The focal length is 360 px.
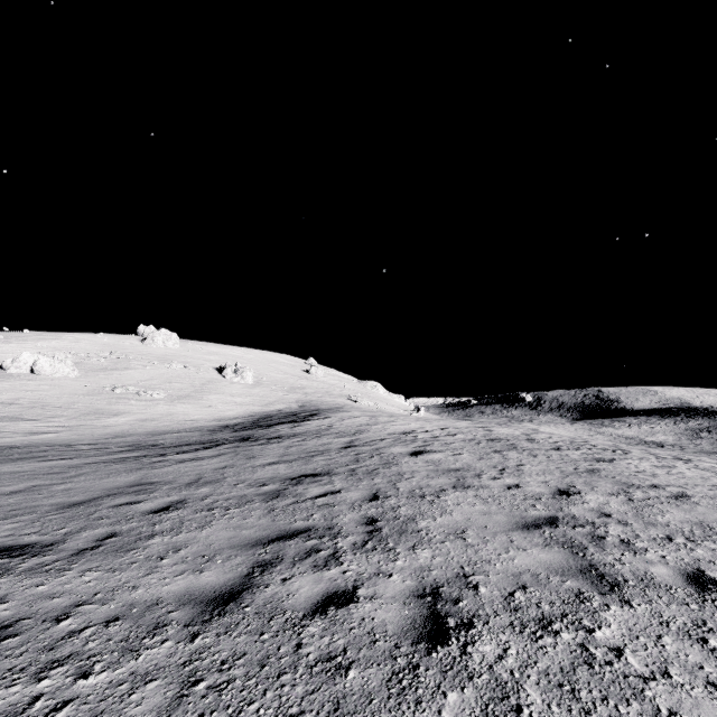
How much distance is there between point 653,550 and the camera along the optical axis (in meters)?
4.83

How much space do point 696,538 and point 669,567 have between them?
1568 mm

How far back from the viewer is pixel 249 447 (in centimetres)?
1538

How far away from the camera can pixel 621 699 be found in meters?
2.42

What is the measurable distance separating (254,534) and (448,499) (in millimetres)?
3715

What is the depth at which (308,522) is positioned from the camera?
596 centimetres

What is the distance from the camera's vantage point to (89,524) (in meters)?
6.13

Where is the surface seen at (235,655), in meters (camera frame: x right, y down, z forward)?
(-0.99, 2.41, 2.91)

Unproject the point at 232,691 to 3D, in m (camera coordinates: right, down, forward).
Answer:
(-0.90, 2.37, 2.55)

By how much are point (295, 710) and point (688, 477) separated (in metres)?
12.4

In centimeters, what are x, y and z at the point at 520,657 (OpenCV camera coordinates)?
(127, 235, 282)

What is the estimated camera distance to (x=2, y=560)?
4793mm

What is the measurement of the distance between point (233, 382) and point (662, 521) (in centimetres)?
5790

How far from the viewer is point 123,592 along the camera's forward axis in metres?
3.95

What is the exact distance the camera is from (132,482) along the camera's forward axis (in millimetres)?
9422

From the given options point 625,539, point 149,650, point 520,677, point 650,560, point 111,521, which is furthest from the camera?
point 111,521

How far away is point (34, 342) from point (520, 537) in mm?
74995

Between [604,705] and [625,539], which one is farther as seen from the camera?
[625,539]

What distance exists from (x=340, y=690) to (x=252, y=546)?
2908 mm

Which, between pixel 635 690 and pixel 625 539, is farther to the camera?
pixel 625 539

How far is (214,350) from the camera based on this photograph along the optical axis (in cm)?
7938

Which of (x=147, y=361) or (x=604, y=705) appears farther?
(x=147, y=361)

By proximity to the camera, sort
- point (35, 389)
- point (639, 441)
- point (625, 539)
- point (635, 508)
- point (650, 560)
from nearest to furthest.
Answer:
point (650, 560) → point (625, 539) → point (635, 508) → point (35, 389) → point (639, 441)
